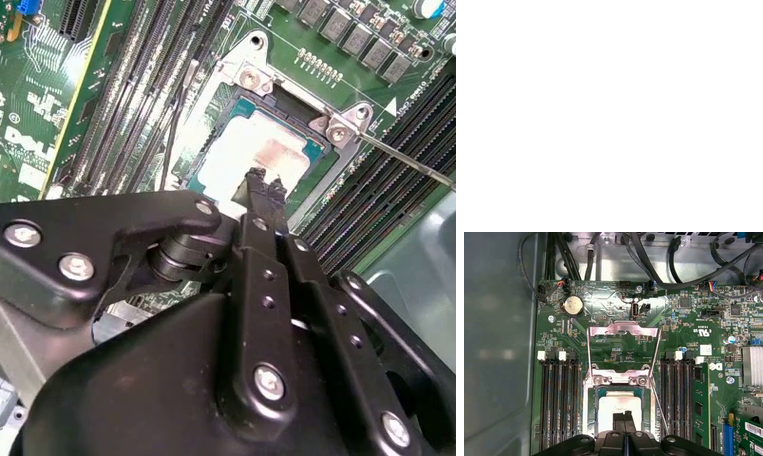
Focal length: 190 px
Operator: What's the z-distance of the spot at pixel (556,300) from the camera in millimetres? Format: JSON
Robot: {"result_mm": 202}
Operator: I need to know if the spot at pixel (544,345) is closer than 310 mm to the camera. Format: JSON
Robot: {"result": true}
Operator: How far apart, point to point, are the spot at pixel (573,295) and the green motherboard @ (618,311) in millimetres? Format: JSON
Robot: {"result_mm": 52}
